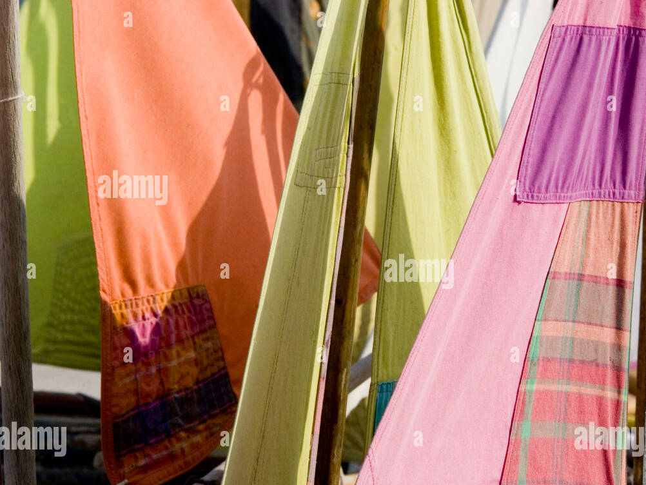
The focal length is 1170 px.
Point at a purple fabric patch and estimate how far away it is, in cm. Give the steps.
Position in the image: (592, 115)
Edge pixels: (567, 201), (619, 27)
Apparent span = sqrt((619 - 567)^2 + (201 - 27)^2) = 182 px
Physical span: about 18.5 cm
Depth = focal length * physical span / apparent span = 1170 * 18.5 / 182 = 118.9 cm
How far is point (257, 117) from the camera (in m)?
1.524
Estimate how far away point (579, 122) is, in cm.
118.7
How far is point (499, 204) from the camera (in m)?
1.178
